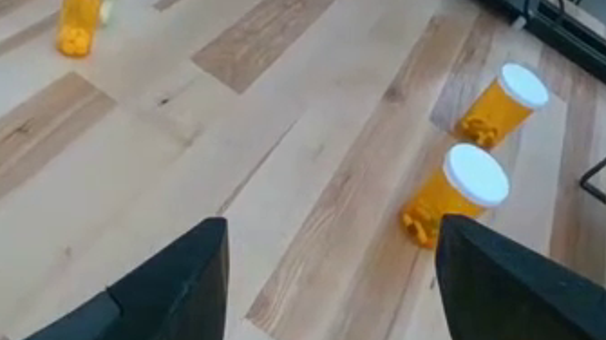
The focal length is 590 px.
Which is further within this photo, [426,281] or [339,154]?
[339,154]

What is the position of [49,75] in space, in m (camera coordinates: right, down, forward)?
(-0.159, -0.060, 0.359)

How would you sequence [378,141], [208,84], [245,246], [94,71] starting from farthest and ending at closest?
1. [378,141]
2. [208,84]
3. [94,71]
4. [245,246]

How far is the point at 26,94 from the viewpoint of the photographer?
342 mm

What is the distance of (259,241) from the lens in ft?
1.160

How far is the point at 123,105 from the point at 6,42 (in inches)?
3.29

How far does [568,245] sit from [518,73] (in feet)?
0.479

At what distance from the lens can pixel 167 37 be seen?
42.9cm

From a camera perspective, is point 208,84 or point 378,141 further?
point 378,141

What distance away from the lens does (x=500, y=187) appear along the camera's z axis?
0.378 m

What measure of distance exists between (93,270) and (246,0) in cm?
29.1

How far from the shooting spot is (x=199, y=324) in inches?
3.29

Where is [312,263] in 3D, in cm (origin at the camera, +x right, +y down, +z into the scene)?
(0.5, 5.6, 36.1)

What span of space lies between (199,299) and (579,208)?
51.6cm

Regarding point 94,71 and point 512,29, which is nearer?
point 94,71

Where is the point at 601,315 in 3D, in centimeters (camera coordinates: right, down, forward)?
(3.4, 1.7, 6.9)

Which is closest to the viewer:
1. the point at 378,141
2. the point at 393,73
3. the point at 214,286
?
the point at 214,286

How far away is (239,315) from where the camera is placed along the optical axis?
318 mm

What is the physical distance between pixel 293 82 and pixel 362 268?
0.533 ft

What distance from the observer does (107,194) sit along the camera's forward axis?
32.7 cm

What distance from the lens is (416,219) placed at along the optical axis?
40.7 cm

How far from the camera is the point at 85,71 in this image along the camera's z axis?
37.4 centimetres
